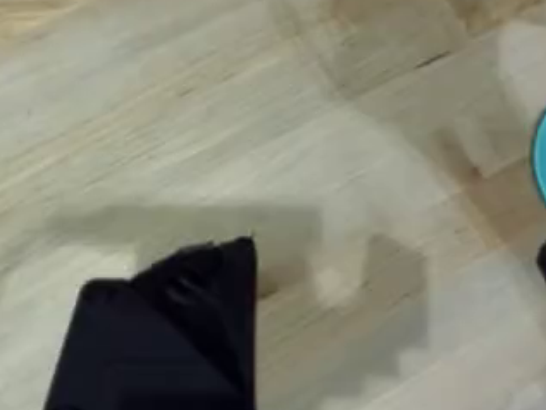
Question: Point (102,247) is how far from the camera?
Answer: 400 mm

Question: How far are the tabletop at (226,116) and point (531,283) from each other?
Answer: 239 mm

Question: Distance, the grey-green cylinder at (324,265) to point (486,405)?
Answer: Not in frame

